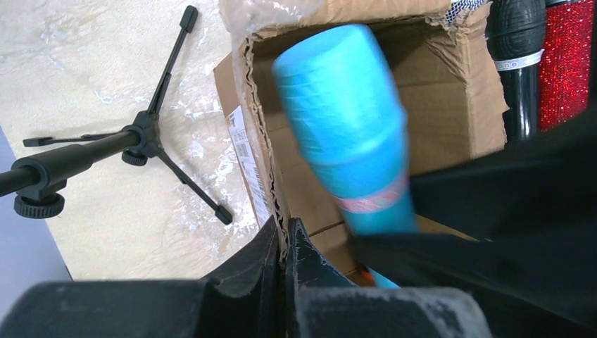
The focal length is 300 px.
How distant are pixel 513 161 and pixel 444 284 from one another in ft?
0.172

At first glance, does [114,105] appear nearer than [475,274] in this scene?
No

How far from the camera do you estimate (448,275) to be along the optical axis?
0.106 metres

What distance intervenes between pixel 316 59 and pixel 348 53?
0.042 ft

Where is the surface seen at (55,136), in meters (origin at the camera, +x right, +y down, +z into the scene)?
(-0.251, -0.035, 0.306)

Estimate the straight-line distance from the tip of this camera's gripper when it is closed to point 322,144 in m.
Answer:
0.049

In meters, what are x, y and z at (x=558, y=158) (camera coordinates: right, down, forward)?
(0.085, -0.004, 0.100)

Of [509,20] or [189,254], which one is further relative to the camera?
[189,254]

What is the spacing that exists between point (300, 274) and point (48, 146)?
1.153ft

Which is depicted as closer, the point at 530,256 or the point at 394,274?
the point at 530,256

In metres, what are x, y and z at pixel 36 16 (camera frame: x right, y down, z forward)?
(-0.243, -0.140, 0.275)

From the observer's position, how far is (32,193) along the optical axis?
162 millimetres

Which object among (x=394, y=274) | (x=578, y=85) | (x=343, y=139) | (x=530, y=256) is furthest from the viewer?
(x=578, y=85)

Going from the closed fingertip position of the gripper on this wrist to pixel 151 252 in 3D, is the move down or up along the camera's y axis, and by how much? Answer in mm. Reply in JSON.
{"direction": "down", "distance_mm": 70}

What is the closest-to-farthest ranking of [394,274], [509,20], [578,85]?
[394,274], [509,20], [578,85]

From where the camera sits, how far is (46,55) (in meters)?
0.284

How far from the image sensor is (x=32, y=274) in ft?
1.145

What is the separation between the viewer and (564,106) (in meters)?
0.290

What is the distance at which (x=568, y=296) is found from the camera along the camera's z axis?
0.069 metres

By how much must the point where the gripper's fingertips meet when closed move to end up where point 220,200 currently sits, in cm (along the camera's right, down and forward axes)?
(-8.3, 0.9, 18.7)

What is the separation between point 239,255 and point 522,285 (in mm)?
77

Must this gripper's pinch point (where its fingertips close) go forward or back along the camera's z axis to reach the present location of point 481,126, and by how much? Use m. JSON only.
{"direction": "forward", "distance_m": 0.053}

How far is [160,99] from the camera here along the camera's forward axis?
0.286 m

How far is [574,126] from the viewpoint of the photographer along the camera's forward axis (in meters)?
0.098

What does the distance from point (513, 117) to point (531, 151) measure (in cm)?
23.3

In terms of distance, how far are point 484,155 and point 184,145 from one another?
10.84 inches

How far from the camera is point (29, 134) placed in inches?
11.96
